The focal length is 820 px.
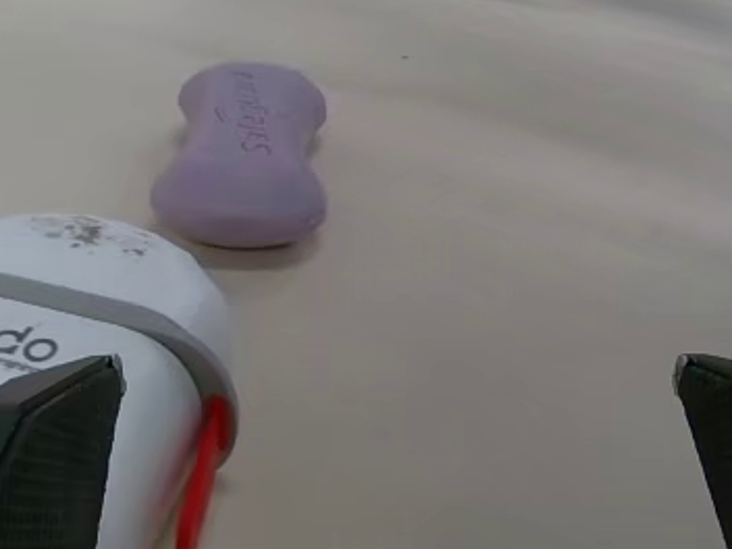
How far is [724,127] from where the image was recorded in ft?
1.026

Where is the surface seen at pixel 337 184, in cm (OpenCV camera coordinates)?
(-0.8, -2.8, 25.2)

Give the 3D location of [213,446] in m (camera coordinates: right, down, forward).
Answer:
(-0.028, 0.032, 0.149)

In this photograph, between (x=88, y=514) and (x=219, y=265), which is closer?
(x=88, y=514)

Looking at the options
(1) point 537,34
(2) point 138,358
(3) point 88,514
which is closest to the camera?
(3) point 88,514

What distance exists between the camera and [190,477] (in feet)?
0.477

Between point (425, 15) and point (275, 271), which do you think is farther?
point (425, 15)

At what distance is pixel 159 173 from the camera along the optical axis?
25.0cm

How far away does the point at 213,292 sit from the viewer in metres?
0.165

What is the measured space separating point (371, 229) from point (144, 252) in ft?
0.276

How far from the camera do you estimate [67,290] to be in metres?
0.148

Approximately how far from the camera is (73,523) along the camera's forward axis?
0.081 metres

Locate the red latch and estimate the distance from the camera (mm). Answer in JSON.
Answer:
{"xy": [200, 487], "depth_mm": 144}

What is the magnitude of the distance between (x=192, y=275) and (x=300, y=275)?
0.053 m

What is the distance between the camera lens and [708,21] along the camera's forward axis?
412mm

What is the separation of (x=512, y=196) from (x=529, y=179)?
1.3 centimetres

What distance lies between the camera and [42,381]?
82 mm

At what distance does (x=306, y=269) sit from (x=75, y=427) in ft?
0.443
